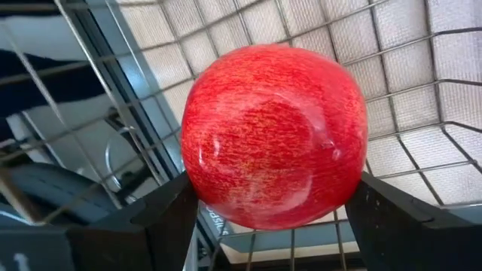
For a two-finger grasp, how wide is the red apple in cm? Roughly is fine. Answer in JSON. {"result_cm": 6}
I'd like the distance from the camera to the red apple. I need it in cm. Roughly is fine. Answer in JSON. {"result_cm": 7}
